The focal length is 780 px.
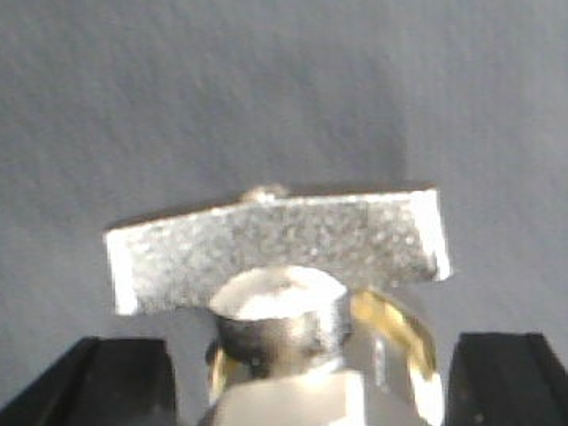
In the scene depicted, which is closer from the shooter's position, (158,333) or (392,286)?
(392,286)

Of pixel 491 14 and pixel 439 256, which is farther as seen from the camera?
pixel 491 14

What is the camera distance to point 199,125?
18.5 cm

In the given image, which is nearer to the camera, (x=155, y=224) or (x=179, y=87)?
(x=155, y=224)

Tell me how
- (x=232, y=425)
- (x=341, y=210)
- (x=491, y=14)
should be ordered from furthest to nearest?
1. (x=491, y=14)
2. (x=341, y=210)
3. (x=232, y=425)

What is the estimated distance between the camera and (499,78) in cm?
17.9

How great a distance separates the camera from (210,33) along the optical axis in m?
0.18

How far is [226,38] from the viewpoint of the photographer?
0.18 metres

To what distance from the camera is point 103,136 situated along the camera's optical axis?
186 millimetres

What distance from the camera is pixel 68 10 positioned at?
0.593 ft

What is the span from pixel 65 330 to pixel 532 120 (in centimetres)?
12.3

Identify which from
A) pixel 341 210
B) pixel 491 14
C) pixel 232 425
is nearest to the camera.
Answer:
pixel 232 425

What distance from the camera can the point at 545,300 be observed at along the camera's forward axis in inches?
7.43

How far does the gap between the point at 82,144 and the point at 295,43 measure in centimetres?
5.6

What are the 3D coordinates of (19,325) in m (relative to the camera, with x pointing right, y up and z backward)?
(-0.065, -0.027, -0.196)

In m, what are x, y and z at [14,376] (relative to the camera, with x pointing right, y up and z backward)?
(-0.066, -0.040, -0.198)

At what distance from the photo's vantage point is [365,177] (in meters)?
0.18

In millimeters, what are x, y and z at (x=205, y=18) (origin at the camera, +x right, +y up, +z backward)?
(-18, 45, -180)

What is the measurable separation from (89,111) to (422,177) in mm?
80

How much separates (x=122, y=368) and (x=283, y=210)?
3.3cm

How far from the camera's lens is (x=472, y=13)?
0.18 metres

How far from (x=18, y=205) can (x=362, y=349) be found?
11.2 cm

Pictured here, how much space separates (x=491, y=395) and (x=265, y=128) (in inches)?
4.15
